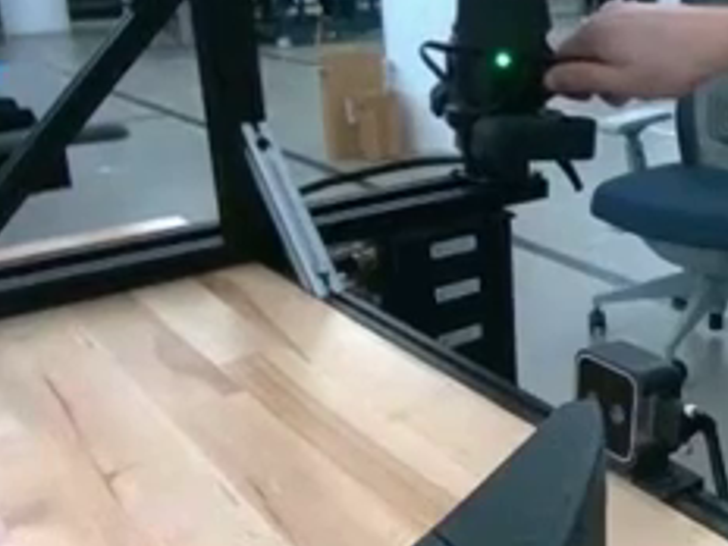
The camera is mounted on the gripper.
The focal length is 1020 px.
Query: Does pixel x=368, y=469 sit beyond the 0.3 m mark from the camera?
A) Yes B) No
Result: A)
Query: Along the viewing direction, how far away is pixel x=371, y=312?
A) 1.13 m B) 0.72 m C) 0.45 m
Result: B)
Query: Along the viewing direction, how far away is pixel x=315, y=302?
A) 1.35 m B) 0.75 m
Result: B)
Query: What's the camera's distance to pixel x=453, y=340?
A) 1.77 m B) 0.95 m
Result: B)
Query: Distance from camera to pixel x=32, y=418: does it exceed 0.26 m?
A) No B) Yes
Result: B)
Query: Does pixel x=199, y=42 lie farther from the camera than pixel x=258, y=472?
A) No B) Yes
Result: B)
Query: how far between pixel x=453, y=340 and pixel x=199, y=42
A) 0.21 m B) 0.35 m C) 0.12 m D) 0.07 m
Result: B)
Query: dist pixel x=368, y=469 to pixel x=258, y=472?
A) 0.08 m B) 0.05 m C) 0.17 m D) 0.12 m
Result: B)
